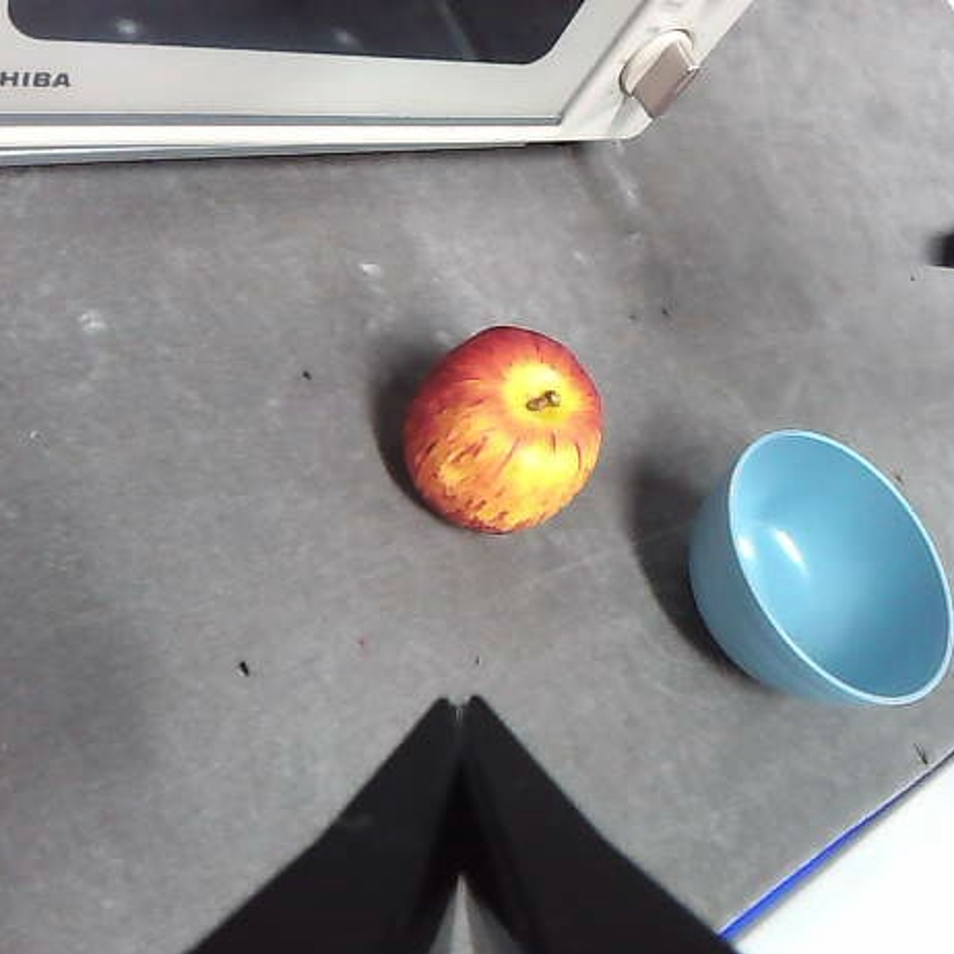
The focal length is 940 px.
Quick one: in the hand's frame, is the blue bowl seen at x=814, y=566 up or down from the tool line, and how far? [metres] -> You'd move 0.115 m down.
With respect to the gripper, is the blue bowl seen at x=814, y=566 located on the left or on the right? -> Going by the photo, right.
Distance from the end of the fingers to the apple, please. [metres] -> About 0.216 m.
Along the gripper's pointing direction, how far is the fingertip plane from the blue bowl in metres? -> Close to 0.299 m.
